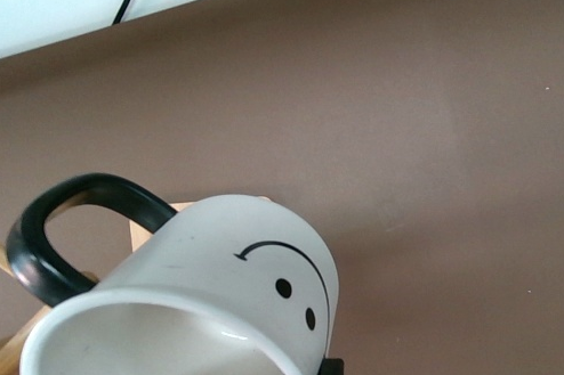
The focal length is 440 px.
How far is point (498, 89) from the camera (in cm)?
47.6
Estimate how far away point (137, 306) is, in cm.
17.8
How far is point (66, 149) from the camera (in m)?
0.492
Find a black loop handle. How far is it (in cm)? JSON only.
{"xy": [39, 267], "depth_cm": 13.0}
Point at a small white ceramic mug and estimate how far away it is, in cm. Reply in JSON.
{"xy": [217, 312], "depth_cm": 11.5}
